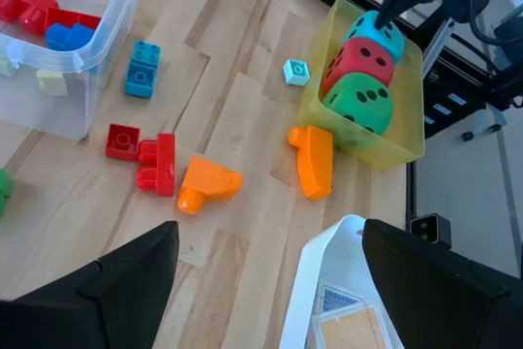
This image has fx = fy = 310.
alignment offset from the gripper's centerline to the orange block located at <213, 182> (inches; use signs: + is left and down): (1.8, 2.7)
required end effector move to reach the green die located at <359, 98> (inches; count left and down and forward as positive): (-5.6, -0.5, 13.1)
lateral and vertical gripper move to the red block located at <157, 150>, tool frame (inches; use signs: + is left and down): (4.1, 1.3)
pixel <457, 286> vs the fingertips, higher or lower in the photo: lower
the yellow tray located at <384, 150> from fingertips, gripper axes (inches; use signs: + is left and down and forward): (-7.4, 2.4, 13.3)
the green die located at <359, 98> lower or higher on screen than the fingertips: higher
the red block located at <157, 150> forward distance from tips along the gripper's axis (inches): 9.0
